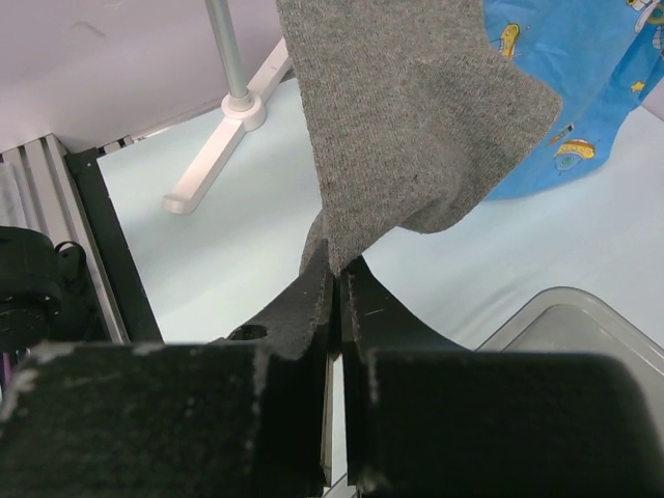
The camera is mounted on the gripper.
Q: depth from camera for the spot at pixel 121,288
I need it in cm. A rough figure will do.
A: Approximately 44 centimeters.
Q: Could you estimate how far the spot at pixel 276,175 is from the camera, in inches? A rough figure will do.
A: Roughly 20 inches from the viewpoint.
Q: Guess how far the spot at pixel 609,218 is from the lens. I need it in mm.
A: It's about 515 millimeters away.
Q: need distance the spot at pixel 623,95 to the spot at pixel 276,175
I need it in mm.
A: ~374 millimeters
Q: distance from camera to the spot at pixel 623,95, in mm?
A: It's about 391 millimeters away.
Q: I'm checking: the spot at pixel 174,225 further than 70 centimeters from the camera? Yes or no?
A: No
